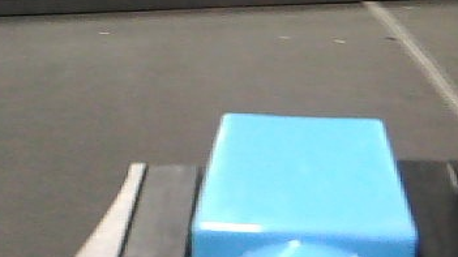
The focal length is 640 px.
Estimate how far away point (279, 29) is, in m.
1.077
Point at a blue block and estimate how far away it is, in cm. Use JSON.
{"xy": [304, 232], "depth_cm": 8.3}
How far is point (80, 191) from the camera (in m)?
0.639
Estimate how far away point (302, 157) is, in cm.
9.9
